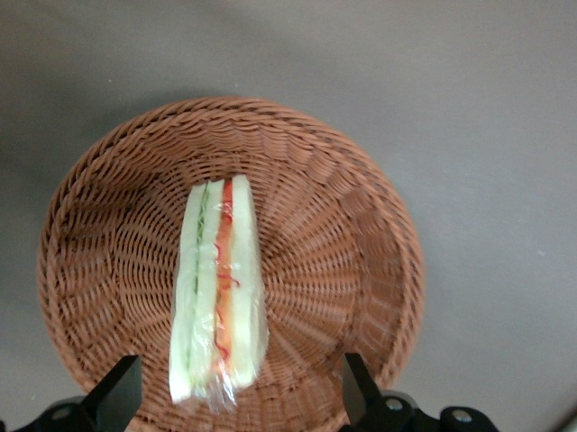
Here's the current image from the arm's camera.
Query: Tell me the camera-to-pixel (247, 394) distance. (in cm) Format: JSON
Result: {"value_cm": 32.1}
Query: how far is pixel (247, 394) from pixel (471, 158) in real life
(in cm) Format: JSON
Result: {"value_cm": 29.0}
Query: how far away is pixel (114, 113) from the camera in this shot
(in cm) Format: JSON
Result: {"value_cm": 28.7}
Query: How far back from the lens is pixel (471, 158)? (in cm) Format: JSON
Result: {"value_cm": 29.6}
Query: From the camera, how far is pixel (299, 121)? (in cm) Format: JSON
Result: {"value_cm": 23.5}
